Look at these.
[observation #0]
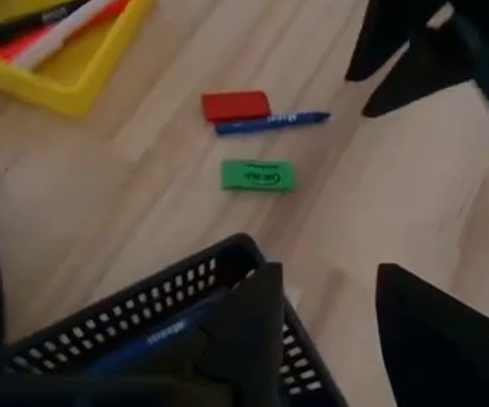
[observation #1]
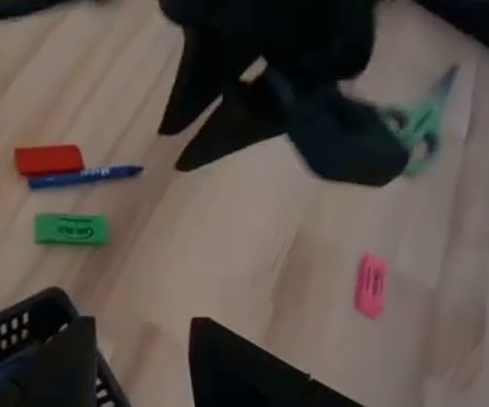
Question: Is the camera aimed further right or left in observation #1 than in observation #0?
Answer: right

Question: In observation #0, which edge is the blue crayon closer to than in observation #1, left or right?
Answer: right

